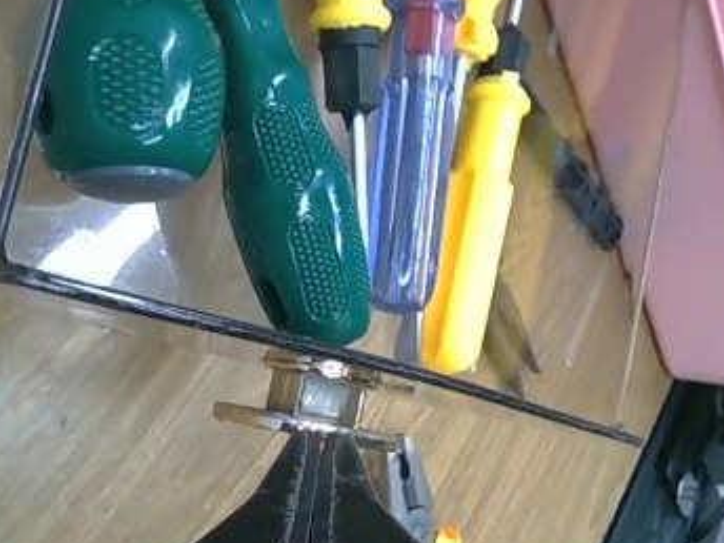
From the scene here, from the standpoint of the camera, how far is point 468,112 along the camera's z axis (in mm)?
228

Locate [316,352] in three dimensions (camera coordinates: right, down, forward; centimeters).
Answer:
(-0.8, 1.4, 14.4)

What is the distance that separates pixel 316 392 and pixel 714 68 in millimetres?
314

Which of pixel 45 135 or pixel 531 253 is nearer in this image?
pixel 45 135

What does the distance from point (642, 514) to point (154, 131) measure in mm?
453

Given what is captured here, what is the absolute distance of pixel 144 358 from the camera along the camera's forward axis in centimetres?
25.2

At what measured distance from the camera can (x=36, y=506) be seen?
0.22 meters

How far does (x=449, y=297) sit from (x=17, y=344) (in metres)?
0.12

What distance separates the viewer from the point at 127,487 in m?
0.24

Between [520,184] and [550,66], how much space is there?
0.07 metres

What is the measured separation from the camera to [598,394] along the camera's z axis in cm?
46.1

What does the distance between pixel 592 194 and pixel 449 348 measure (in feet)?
0.81

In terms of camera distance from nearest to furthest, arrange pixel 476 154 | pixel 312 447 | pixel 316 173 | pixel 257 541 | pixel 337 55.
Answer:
pixel 257 541, pixel 312 447, pixel 316 173, pixel 337 55, pixel 476 154

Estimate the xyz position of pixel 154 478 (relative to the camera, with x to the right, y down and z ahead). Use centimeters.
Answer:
(-6.5, 6.5, 25.1)

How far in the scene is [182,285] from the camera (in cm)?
26.0

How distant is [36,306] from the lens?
8.96 inches

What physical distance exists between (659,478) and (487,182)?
1.196 feet

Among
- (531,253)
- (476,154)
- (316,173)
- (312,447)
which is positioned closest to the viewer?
(312,447)

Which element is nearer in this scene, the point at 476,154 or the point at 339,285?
the point at 339,285

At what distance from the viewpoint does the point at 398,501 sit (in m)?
0.32

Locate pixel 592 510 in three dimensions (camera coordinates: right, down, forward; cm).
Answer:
(13.0, 13.5, 45.5)

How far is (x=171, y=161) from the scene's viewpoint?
0.464ft
